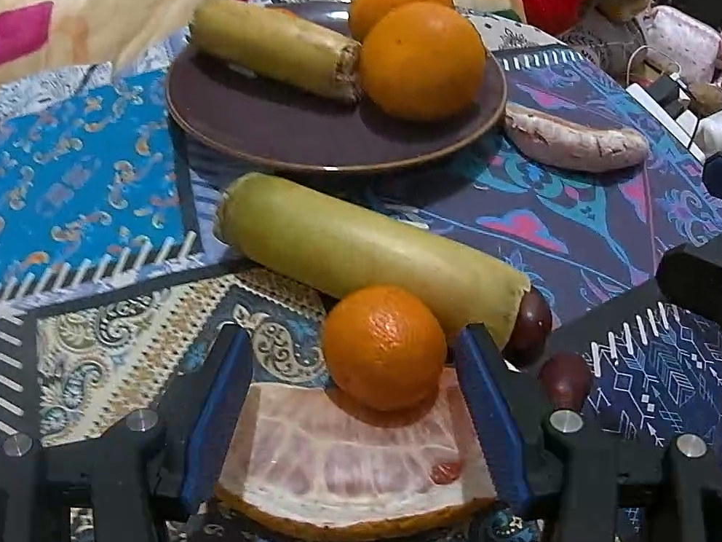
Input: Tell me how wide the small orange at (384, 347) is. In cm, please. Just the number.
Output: 3.2
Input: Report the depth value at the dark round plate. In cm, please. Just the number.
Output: 22.5
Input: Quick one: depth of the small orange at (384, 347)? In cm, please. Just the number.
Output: 11.2
